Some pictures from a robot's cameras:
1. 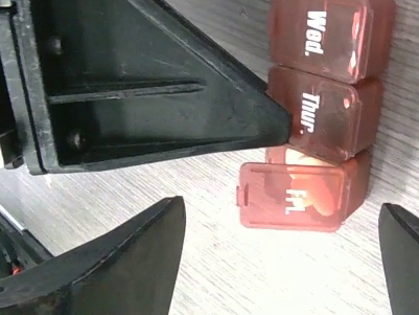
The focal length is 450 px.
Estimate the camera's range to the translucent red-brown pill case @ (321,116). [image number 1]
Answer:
15.3 cm
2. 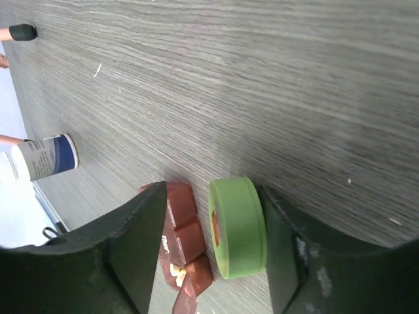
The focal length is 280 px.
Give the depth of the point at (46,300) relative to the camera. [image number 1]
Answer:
7.5 cm
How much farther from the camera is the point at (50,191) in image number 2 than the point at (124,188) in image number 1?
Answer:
30.4 cm
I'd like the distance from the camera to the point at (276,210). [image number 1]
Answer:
16.5 cm
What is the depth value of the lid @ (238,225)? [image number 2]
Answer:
12.4 cm
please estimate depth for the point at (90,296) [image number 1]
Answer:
8.6 cm
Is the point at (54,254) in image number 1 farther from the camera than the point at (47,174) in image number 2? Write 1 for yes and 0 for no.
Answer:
1
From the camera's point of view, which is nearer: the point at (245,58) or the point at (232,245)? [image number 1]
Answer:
the point at (245,58)
